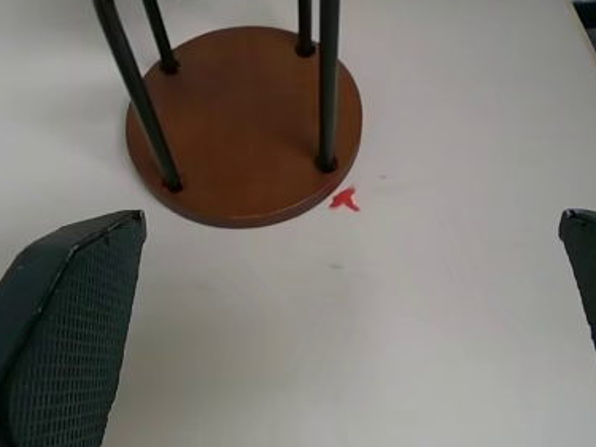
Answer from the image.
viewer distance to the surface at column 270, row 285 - 24.7 cm
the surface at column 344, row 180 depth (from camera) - 26.9 cm
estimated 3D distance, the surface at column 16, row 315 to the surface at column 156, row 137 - 16.3 cm
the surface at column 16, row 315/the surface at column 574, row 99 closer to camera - the surface at column 16, row 315
